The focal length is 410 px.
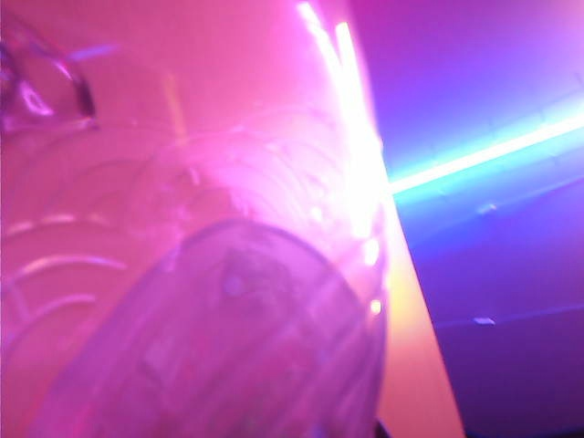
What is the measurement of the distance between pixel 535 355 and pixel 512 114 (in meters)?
0.877

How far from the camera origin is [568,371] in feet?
4.748

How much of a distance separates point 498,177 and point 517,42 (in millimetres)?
488

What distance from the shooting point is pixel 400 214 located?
5.814 ft

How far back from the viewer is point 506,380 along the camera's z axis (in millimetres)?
1547

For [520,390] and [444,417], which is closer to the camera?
[444,417]

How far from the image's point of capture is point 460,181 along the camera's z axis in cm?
163.8

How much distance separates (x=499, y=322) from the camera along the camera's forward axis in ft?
5.114

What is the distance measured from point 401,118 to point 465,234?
55.0 cm

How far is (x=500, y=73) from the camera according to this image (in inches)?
60.68

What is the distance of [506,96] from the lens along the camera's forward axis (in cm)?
153.5

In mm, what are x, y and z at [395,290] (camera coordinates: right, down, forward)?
(122, 91, 517)

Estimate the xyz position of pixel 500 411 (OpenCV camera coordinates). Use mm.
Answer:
(761, 724, 1560)

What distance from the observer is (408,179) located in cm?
174.7

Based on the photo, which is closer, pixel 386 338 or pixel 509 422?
pixel 386 338

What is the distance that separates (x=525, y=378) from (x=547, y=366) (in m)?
0.089

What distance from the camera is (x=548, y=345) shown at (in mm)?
1478

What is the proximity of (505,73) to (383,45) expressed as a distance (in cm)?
50.6

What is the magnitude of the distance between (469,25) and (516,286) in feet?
3.274

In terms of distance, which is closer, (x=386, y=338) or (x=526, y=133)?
(x=386, y=338)

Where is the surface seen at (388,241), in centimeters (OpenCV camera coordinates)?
(12.1, 3.1, 55.2)
